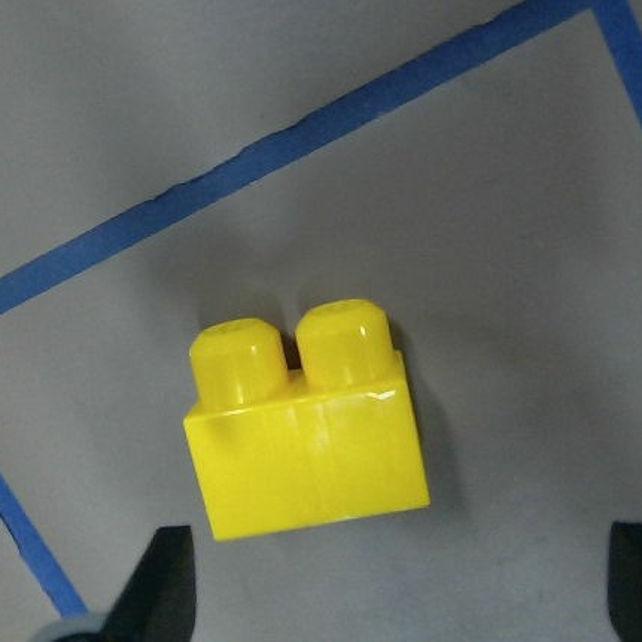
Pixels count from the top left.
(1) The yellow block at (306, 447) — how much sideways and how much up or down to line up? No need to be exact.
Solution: Left: 25 mm, then up: 12 mm
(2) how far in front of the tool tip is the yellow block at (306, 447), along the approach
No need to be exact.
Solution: 25 mm
